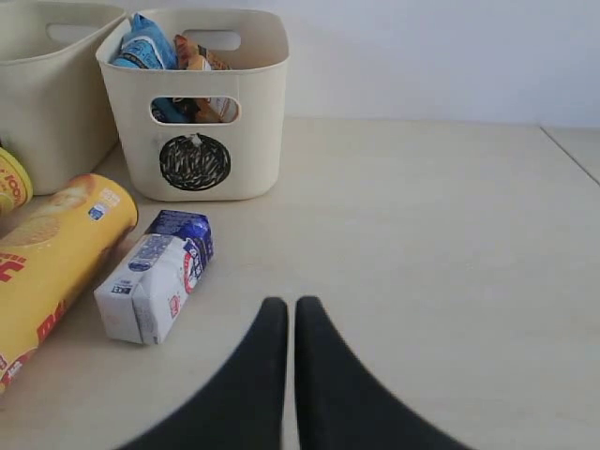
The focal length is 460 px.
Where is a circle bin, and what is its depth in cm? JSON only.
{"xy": [234, 157], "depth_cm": 45.1}
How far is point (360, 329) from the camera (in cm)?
35.0
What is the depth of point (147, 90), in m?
0.40
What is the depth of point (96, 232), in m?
0.36
